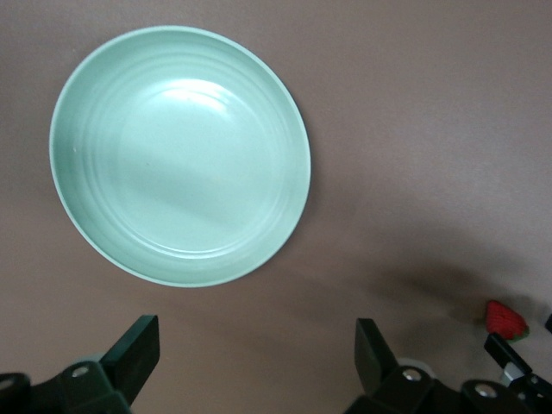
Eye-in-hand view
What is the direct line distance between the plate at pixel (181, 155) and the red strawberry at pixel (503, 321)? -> 31.5 centimetres
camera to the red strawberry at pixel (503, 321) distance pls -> 29.5 centimetres
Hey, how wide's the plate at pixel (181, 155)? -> 19.6 centimetres
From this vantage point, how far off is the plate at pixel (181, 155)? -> 27.4 centimetres
